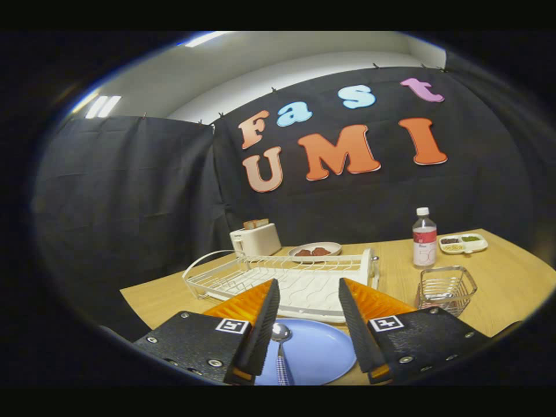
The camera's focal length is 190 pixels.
Question: Depth reading at point (191, 317)?
A. 5.9 in
B. 2.9 in
Answer: B.

Question: Going by depth from the camera, is the spoon at pixel (280, 341) the nearer one relative to the blue plate at pixel (319, 353)?
A. Yes
B. No
Answer: B.

Question: Compute the depth of point (250, 126) in camera coordinates.
A. 22.4 in
B. 42.9 in
Answer: B.

Question: 12 in: is point (412, 149) farther than that from the camera?
A. Yes
B. No
Answer: A.

Question: Point (222, 172): more than 30 in from the lens or not?
A. Yes
B. No
Answer: A.

Question: Depth check: is point (226, 134) in front of point (401, 310) from the camera's point of view?
A. Yes
B. No
Answer: B.

